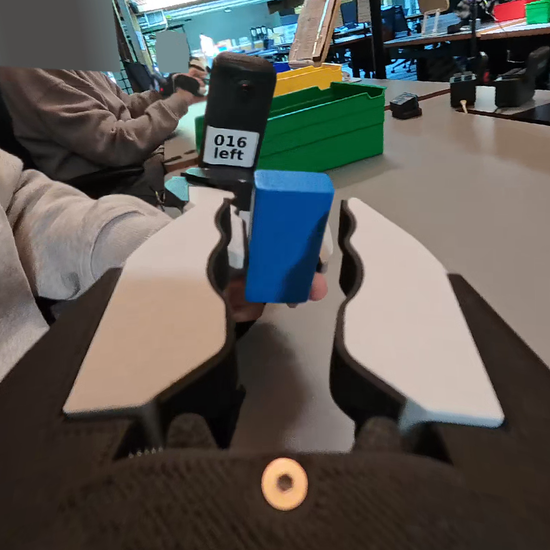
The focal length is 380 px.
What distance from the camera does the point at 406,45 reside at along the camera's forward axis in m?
2.70

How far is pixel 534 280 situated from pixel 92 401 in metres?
0.31

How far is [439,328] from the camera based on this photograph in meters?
0.08

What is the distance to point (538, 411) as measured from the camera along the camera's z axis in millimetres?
67

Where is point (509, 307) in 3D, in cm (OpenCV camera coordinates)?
(16.3, 2.0, 26.3)

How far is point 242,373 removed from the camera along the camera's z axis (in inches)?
10.81

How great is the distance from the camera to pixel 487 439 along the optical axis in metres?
0.06

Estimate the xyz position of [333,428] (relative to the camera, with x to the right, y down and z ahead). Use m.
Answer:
(0.033, 0.083, 0.225)

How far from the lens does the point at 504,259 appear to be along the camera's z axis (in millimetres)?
306

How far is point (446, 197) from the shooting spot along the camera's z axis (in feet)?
1.37

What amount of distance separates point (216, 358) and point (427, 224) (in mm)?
352

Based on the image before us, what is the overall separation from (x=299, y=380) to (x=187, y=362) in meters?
0.19

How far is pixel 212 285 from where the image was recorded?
91mm

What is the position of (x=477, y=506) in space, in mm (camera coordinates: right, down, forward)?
(26, 29, 53)

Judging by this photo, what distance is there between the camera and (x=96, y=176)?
97.3 cm
